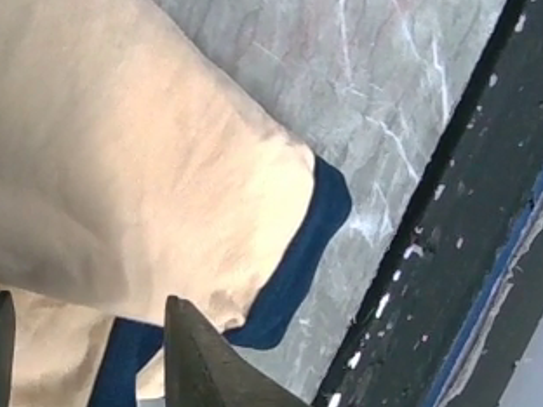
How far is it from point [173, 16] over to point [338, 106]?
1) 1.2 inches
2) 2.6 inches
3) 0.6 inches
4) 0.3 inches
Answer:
2) 2.6 inches
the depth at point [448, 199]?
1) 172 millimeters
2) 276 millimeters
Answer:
2) 276 millimeters
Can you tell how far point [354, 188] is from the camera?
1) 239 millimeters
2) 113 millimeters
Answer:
1) 239 millimeters
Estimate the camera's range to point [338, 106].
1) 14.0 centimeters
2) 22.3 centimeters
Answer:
2) 22.3 centimeters
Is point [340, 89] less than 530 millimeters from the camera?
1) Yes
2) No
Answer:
1) Yes
